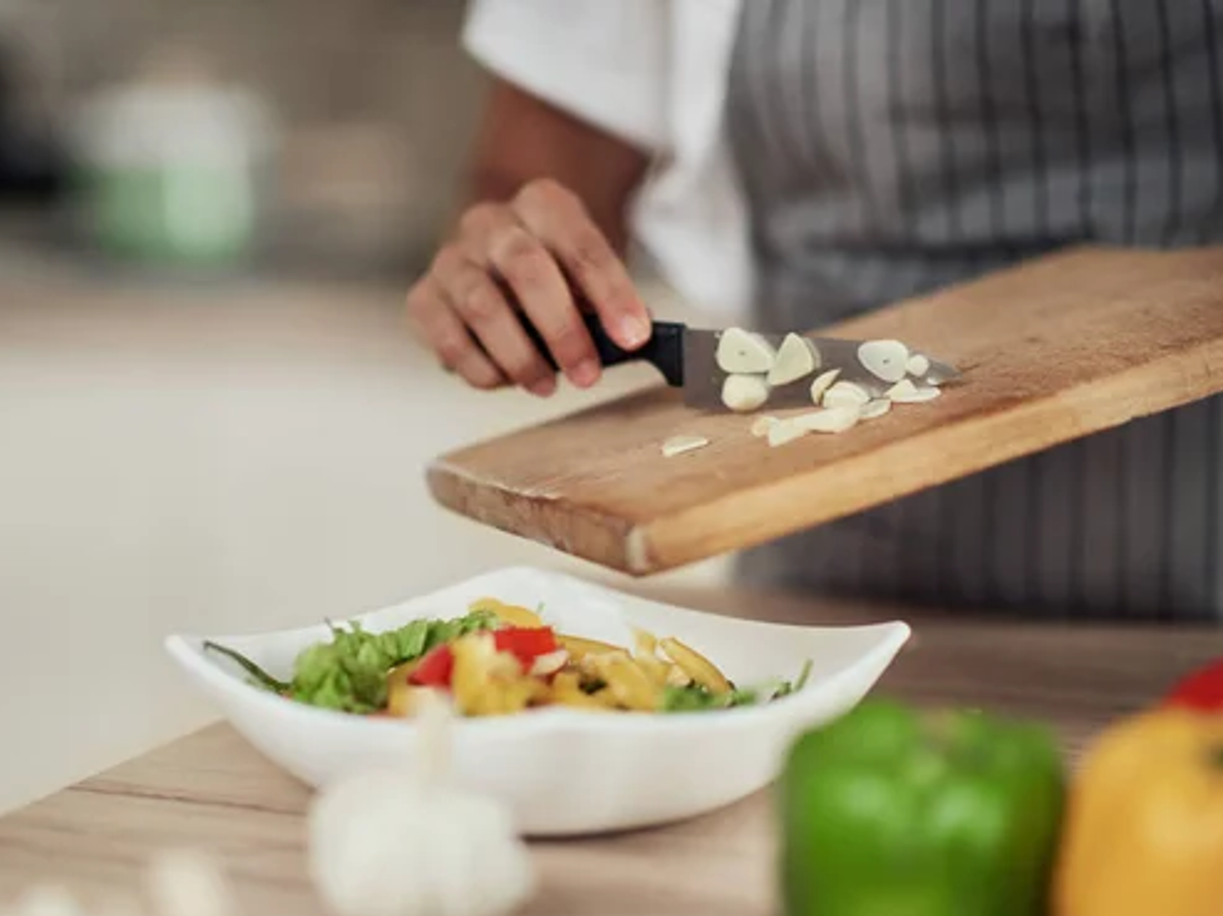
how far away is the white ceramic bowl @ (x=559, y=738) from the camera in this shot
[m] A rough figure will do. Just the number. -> 1.01
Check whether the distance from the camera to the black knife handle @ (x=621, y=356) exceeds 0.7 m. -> yep
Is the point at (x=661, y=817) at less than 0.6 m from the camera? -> nope
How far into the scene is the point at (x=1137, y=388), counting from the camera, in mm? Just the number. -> 1147
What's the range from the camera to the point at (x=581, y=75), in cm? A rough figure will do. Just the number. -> 161
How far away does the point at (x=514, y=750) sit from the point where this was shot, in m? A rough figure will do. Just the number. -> 1.01
